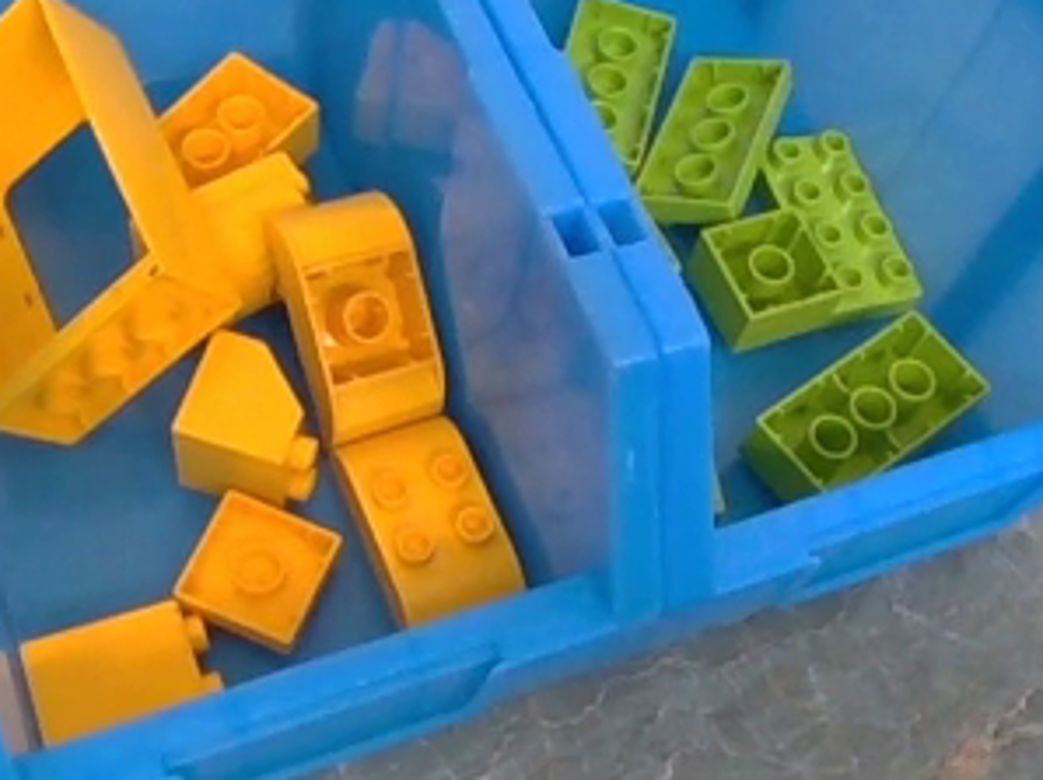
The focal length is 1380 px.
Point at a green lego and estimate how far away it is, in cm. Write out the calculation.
Position in the image: (901, 386)
Edge pixels: (766, 482), (956, 350)
Span in pixels = sqrt((956 - 766)^2 + (482 - 350)^2) = 231 px
Physical span ≈ 6.7 cm
Distance from the camera = focal length * physical span / span in pixels = 1380 * 6.7 / 231 = 40.0 cm
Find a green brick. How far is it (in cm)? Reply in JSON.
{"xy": [621, 43], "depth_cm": 44.2}
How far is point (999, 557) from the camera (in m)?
0.389
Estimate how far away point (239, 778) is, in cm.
30.2
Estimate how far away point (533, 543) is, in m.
0.349
